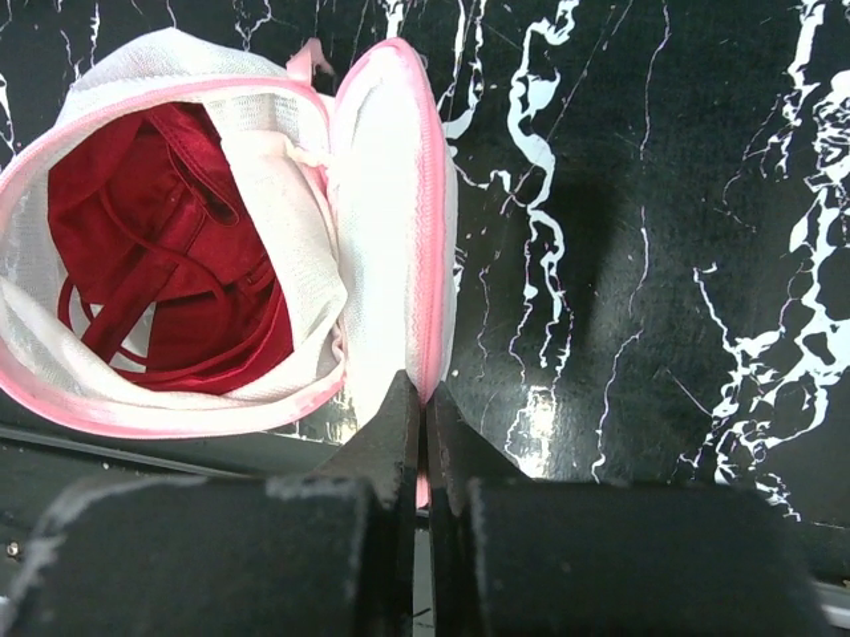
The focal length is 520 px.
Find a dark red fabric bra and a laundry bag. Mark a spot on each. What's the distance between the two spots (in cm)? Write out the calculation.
Dark red fabric bra: pixel (152, 226), depth ≈ 23.9 cm
Laundry bag: pixel (326, 195), depth ≈ 22.2 cm
Difference in the image plane ≈ 8.5 cm
Depth difference = 23.9 - 22.2 = 1.7 cm
Total distance = √(difference in the image plane² + depth difference²) = √(8.5² + 1.7²) = 8.7 cm
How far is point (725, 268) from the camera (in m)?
0.248
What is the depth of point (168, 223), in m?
0.242
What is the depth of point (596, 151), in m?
0.253
